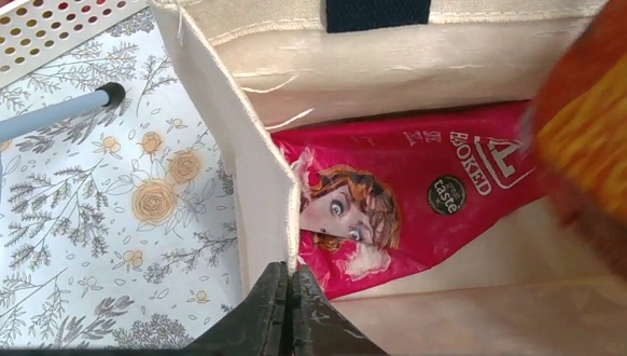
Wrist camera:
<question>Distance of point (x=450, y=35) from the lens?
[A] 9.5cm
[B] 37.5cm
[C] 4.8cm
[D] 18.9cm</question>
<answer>D</answer>
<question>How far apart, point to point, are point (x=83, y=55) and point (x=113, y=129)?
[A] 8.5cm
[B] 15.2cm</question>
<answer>A</answer>
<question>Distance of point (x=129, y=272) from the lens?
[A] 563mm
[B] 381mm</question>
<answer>B</answer>
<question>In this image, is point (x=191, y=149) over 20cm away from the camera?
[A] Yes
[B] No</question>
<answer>A</answer>
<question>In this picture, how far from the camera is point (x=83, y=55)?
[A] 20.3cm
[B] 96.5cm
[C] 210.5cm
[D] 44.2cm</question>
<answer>D</answer>
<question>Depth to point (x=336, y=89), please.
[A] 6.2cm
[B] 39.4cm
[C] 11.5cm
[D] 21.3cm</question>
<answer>D</answer>
